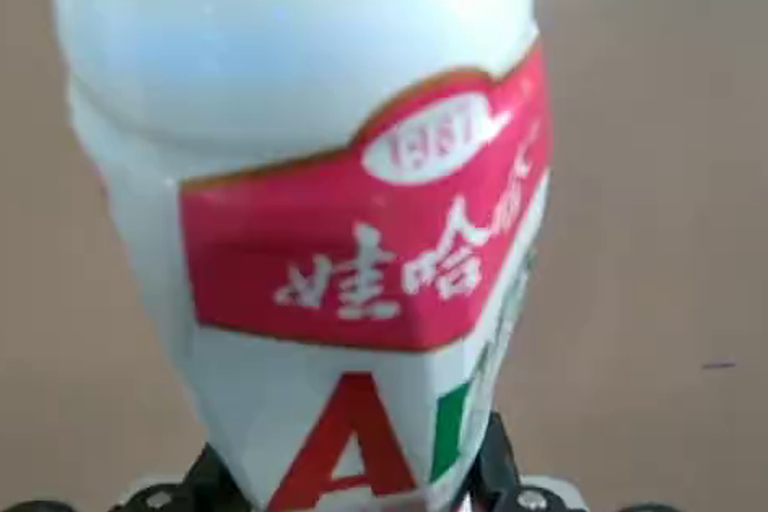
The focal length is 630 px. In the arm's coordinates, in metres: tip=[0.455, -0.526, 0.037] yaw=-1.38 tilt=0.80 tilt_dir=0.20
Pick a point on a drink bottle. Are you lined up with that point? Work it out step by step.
Drink bottle: pixel (350, 210)
Spot straight below the gripper: (375, 490)
Error right in the image ≈ 0.007 m (measured in the arm's xy plane; from this camera angle, the point appears left of the landing spot)
Error up in the image ≈ -0.019 m (measured in the arm's xy plane; from this camera angle, the point appears above the landing spot)
Image right, in the arm's axes = (cos(yaw), sin(yaw)) = (cos(-1.38), sin(-1.38)) = (0.190, -0.982)
Image up, in the arm's axes = (-sin(yaw), cos(yaw)) = (0.982, 0.190)
Move = error right * image right + error up * image up = 0.007 * (0.190, -0.982) + (-0.019) * (0.982, 0.190) = (-0.017, -0.010) m
Target = tip + move = (0.455, -0.526) + (-0.017, -0.010) = (0.438, -0.536) m
Distance to move = sqrt((-0.017)^2 + (-0.010)^2) = 0.01972 m
Lined up (within 0.02 m)? 0.01972 < 0.02, so yes
